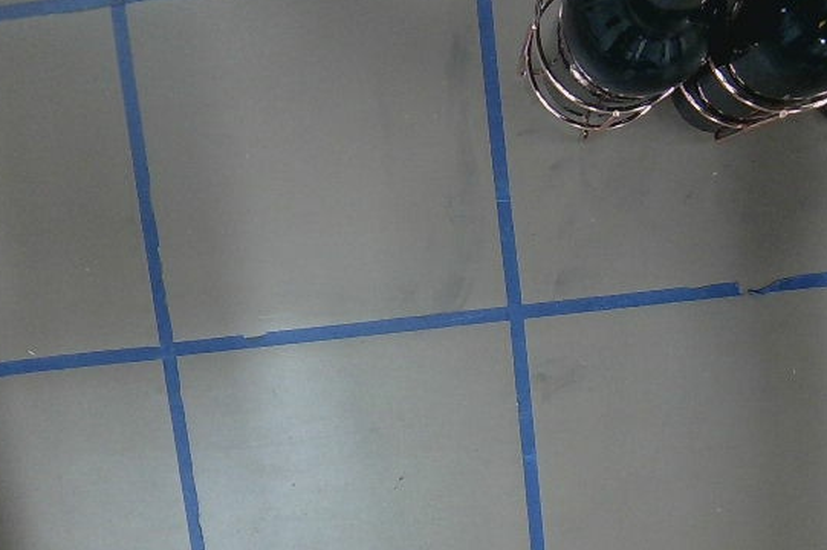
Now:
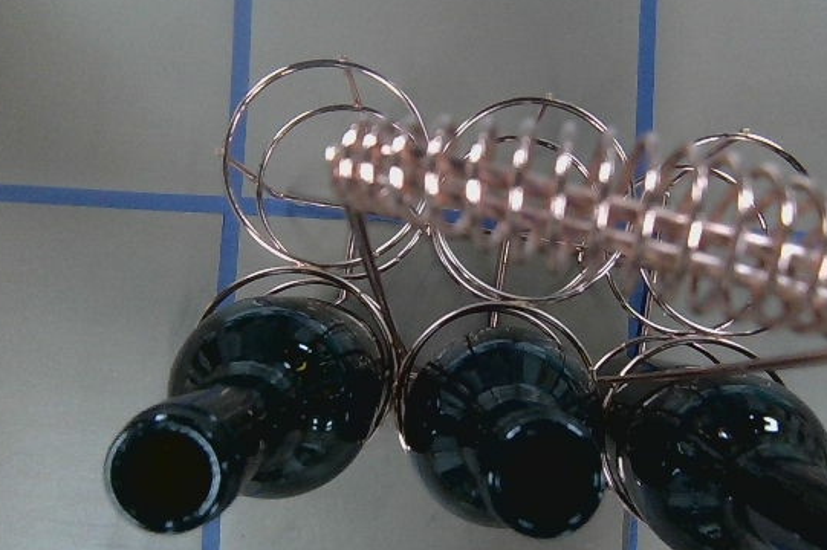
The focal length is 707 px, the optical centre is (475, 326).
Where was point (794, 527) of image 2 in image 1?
out of view
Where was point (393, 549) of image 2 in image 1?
[659, 226]
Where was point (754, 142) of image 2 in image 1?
out of view
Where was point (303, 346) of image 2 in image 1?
out of view
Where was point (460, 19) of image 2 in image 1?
out of view
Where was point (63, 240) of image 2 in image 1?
[342, 6]
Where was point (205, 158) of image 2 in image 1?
out of view
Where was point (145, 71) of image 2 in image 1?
out of view
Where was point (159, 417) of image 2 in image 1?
out of view
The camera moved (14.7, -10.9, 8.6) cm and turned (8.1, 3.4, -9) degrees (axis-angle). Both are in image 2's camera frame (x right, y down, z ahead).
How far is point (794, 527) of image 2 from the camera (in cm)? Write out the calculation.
Same point in image 1: out of view, so can't triangulate
Estimated depth ≈ 18.4 cm
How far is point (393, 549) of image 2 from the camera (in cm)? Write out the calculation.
Same point in image 1: (659, 226)
Lens distortion: small
With the camera's turn undone = (659, 226) rotated by (-8.1, -3.4, 9) degrees = (619, 353)
Shift in x = 619 - 393 = 226 px
Pixels from centre = 619 - 475 = 144 px
Depth = (focal length · move right - pixels from centre · move ahead) / shift = (707 · 14.7 - 144 · 8.6) / 226 = (10392.9 - 1238.4) / 226 = 9154.5 / 226 = 40.5 cm
